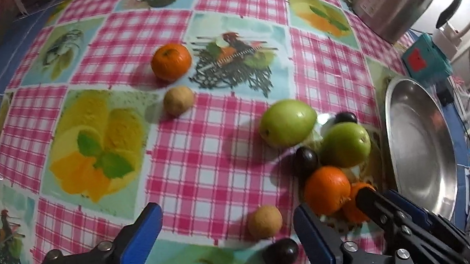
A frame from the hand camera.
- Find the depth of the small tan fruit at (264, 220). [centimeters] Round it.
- Approx. 13 centimeters.
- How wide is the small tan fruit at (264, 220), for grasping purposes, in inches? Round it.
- Approx. 1 inch.
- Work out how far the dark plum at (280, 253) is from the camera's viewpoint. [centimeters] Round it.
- Approx. 13 centimeters.
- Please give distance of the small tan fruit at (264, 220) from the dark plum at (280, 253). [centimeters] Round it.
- Approx. 3 centimeters.
